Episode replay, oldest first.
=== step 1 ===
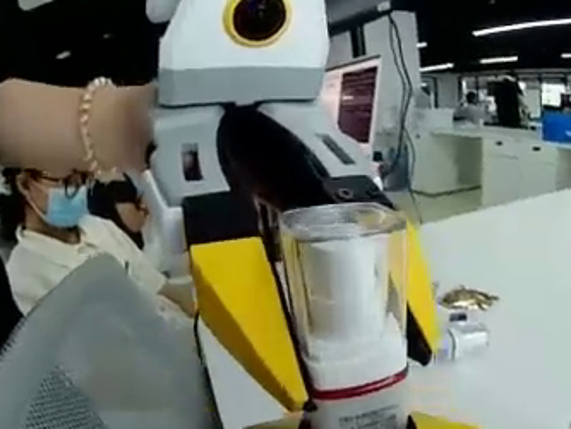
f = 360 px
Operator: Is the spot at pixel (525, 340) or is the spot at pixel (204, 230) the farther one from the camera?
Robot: spot at pixel (525, 340)
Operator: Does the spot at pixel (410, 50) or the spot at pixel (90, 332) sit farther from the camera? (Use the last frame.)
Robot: spot at pixel (410, 50)
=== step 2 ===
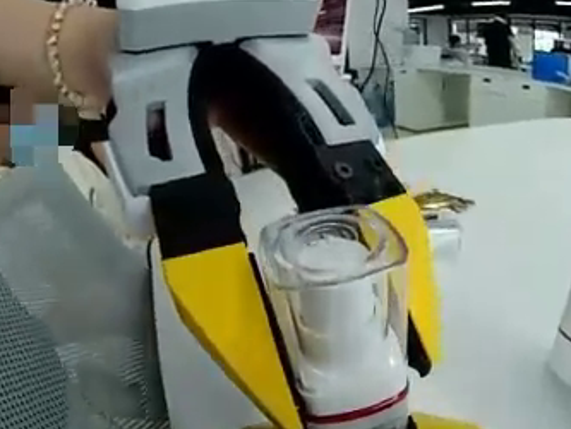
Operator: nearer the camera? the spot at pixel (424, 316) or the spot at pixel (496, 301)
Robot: spot at pixel (424, 316)
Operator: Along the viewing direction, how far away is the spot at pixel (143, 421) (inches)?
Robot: 7.9
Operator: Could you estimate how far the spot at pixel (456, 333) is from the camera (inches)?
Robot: 8.5
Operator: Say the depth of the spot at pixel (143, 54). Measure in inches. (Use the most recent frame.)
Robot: 4.6
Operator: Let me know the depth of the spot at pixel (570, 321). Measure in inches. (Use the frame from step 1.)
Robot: 12.6
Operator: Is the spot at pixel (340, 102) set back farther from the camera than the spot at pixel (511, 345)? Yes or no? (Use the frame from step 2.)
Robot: no
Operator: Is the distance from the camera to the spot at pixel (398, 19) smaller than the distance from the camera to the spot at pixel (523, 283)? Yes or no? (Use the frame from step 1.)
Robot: no
